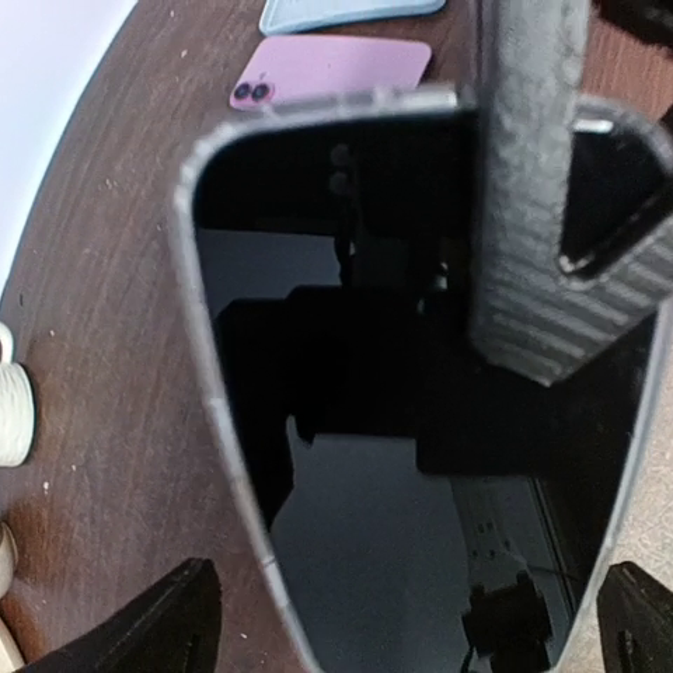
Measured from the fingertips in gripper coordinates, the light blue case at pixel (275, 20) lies 11 cm to the left, 20 cm up and 33 cm forward.
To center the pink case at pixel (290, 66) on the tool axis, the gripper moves 9 cm to the left and 15 cm up.
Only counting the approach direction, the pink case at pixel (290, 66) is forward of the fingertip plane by 29 cm.
